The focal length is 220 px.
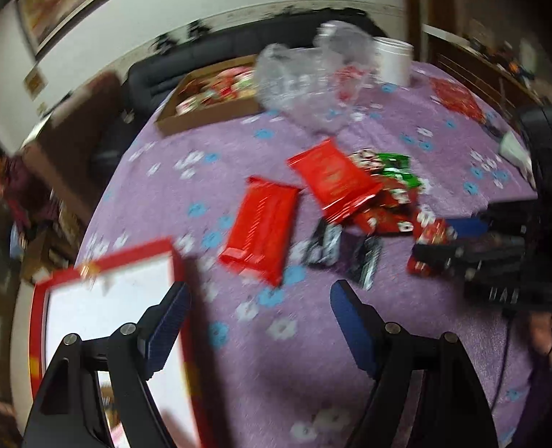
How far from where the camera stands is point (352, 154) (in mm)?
241

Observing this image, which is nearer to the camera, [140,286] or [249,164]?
[140,286]

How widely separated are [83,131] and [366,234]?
1483mm

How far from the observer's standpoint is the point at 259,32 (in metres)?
0.993

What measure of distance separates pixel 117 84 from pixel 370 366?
195.4 cm

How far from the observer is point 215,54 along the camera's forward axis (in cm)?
104.4

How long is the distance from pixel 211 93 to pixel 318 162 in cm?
33.2

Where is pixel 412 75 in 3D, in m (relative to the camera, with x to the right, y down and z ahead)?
(0.362, -0.378, 0.400)

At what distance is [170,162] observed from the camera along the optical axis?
30.9 centimetres

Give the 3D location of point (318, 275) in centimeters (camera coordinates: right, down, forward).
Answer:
(3.6, 4.3, 18.5)

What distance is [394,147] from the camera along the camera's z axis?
253 mm

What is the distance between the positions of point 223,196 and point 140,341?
20.4 centimetres

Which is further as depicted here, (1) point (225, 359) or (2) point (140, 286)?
(2) point (140, 286)

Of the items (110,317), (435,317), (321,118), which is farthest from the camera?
(321,118)

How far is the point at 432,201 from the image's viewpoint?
0.669 feet

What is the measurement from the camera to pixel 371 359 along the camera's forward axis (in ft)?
0.210

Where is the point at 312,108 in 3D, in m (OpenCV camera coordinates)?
(0.051, -0.152, 0.266)

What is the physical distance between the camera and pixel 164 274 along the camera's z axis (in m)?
0.192

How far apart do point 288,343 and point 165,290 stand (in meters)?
0.119

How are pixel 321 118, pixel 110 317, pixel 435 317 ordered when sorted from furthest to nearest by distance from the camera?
pixel 321 118
pixel 110 317
pixel 435 317

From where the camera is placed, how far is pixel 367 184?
0.186 metres

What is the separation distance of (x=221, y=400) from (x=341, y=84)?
0.422 metres

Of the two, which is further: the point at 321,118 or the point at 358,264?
the point at 321,118
